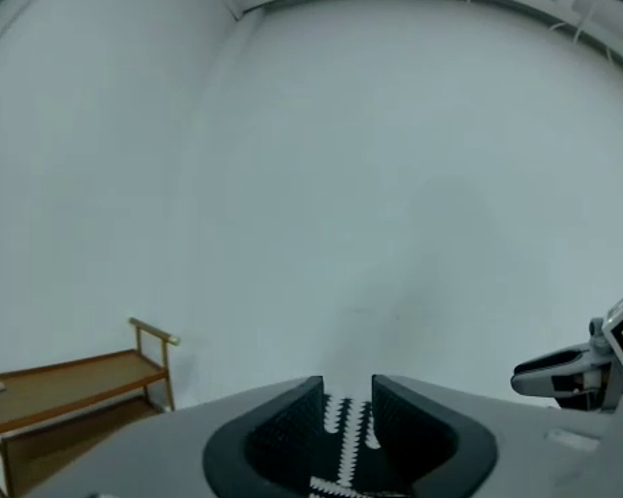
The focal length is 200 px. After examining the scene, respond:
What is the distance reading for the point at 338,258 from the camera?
623 mm

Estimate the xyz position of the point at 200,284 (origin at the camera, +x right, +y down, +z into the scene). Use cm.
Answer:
(-44.2, 12.7, 78.1)

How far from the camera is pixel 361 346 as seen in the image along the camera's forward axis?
0.554m

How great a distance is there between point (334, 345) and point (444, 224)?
50.6cm

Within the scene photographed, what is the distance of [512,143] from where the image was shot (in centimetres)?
49.6

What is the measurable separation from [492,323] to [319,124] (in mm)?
906

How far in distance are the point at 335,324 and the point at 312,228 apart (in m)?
0.312

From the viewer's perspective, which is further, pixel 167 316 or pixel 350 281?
pixel 167 316

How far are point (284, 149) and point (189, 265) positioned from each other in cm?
58.0

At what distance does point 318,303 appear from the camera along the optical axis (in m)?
0.621

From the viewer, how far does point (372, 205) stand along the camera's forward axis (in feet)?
2.030

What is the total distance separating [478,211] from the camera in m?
0.510

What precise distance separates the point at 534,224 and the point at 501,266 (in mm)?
204

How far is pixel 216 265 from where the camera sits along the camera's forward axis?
0.765 m

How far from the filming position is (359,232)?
618 mm

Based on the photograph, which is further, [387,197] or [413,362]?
[387,197]

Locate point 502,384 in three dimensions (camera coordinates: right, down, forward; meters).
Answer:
(0.584, 0.412, 0.374)

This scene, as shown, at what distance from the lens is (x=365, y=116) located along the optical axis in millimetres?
687

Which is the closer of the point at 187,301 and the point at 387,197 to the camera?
the point at 387,197

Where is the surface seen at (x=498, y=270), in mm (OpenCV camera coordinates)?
(559, 47, 459)

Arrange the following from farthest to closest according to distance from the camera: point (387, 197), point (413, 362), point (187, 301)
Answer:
1. point (187, 301)
2. point (387, 197)
3. point (413, 362)

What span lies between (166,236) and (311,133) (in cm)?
74.3

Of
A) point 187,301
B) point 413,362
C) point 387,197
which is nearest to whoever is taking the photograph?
point 413,362
